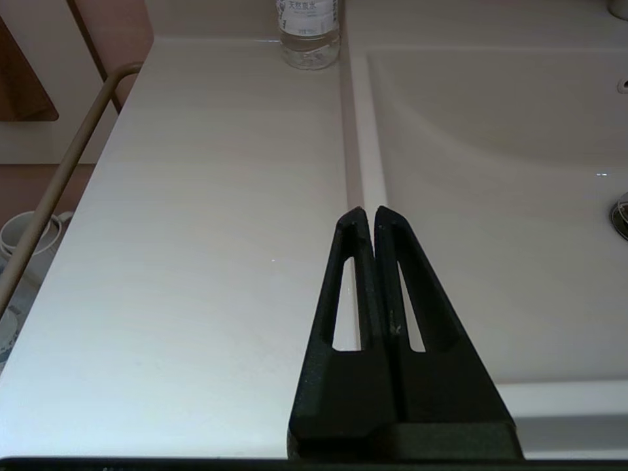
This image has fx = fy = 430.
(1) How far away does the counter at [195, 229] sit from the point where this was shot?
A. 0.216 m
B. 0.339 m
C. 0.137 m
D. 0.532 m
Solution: B.
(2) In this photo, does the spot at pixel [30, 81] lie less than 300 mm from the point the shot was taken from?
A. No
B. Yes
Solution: A.
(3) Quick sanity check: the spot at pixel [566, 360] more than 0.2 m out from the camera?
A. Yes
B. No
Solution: A.
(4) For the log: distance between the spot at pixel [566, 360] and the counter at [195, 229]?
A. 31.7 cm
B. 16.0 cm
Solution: A.
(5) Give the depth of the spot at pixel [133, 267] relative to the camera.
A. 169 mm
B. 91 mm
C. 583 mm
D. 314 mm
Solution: D.
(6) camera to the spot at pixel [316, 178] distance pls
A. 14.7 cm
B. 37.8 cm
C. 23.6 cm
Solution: B.
